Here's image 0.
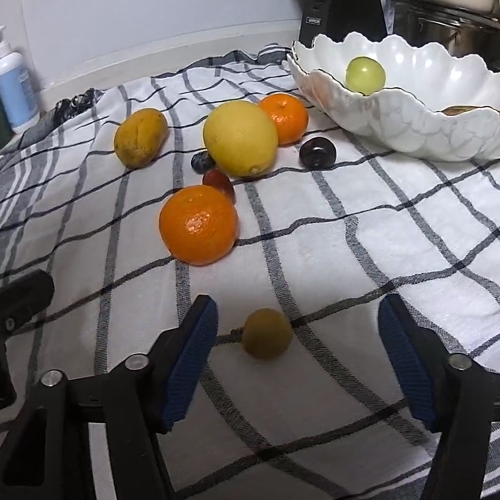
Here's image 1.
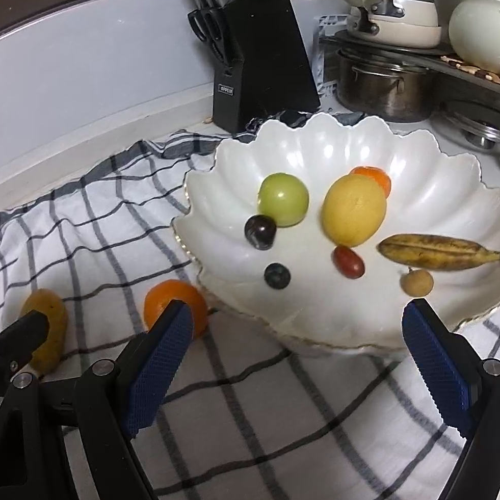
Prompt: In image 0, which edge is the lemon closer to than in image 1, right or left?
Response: left

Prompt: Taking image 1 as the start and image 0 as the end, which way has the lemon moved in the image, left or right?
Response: left

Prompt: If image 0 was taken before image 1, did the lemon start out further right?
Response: no

